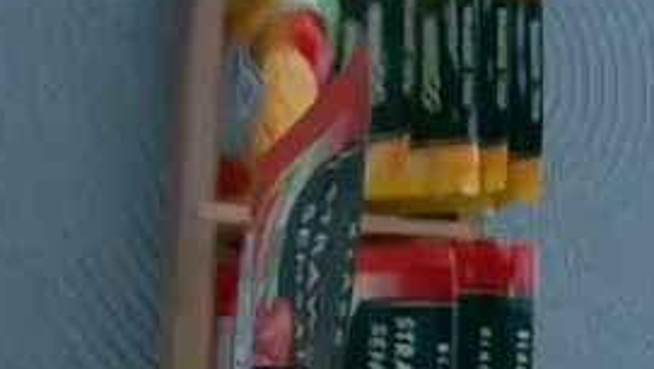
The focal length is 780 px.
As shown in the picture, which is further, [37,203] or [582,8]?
[582,8]

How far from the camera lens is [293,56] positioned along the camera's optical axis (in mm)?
186

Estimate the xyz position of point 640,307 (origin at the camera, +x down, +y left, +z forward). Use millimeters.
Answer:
(41, -102, 272)

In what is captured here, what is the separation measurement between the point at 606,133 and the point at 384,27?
12.5 centimetres

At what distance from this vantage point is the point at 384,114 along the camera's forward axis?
18.1 cm

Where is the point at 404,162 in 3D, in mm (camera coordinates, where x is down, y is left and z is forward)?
(-4, -16, 180)

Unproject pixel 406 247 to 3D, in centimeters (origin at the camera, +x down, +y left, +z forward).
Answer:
(1.4, -1.7, 18.0)

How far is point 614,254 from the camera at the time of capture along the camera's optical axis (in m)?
0.27

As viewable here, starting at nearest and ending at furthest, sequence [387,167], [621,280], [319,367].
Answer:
[319,367]
[387,167]
[621,280]

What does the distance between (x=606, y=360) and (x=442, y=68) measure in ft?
0.43

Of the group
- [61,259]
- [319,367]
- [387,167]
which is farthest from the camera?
[61,259]

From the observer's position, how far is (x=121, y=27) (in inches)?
9.32

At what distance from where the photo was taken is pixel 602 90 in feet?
0.93

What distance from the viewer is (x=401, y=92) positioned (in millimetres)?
183

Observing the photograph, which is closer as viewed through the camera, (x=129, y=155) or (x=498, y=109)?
(x=498, y=109)

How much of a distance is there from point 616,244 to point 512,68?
108 millimetres

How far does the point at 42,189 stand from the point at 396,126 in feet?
0.34

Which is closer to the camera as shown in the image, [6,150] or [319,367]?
[319,367]

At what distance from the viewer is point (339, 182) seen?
102 mm

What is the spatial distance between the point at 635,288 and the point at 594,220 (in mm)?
26

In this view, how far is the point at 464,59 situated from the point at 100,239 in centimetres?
11.0

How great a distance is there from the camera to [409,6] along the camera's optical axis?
18.8cm

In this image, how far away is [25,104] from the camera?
0.22 m
